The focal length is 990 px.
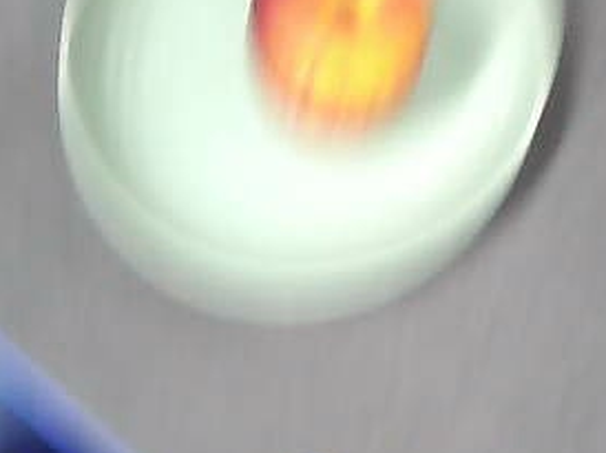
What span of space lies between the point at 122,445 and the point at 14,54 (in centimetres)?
18.3

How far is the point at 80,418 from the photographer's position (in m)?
0.400

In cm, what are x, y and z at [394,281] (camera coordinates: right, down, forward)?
(3.7, 2.2, 40.2)

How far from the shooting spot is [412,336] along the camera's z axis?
394mm

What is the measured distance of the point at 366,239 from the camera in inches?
15.86

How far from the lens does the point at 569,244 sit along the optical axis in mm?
398

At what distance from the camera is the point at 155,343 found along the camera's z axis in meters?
0.406

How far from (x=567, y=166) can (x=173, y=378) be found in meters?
0.182

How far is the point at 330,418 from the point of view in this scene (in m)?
0.388

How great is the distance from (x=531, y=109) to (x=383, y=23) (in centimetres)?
7.2

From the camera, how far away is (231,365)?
0.399 metres

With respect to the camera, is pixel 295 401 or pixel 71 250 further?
pixel 71 250

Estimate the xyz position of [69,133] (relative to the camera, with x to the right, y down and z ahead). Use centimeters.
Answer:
(-10.1, -4.0, 44.0)

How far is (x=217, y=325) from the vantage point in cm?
40.5

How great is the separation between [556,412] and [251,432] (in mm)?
119

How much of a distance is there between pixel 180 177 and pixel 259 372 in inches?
3.56

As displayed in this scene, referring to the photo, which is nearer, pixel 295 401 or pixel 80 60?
pixel 295 401

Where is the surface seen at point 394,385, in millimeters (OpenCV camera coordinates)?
(36, 63, 389)

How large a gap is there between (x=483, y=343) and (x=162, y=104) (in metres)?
0.171

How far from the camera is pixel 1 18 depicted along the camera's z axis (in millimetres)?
462

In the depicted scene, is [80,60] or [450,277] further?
[80,60]
